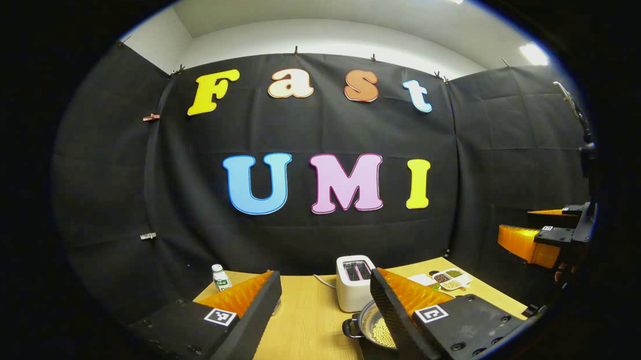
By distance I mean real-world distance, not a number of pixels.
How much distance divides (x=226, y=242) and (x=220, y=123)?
688 millimetres

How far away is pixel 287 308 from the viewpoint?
0.509 metres

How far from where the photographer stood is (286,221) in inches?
34.21

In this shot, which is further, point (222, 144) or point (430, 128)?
point (430, 128)

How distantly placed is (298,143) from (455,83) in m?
1.240

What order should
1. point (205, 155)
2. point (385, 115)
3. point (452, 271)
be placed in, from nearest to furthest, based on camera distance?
point (452, 271) < point (205, 155) < point (385, 115)

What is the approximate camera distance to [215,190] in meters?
0.821

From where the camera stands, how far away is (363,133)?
0.903 m

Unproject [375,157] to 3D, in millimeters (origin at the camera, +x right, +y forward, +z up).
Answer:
(278, 911, 131)

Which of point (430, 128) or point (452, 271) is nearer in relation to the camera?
point (452, 271)

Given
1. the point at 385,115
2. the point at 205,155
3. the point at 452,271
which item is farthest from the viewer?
the point at 385,115

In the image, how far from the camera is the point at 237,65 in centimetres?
81.7

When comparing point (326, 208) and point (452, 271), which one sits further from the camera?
point (326, 208)

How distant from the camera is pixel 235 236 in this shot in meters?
0.832

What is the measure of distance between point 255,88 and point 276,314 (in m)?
1.158

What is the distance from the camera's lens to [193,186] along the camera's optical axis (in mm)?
797

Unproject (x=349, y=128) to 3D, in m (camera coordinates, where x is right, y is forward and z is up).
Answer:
(0.141, 0.895, 0.295)

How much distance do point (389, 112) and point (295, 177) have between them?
64.3 cm

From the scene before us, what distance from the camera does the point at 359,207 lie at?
2.972 ft

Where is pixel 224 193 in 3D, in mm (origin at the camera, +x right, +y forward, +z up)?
(-471, 828, -68)

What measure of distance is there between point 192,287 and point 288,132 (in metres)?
1.113

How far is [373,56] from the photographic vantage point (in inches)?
35.64

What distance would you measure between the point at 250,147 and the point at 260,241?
0.524 meters
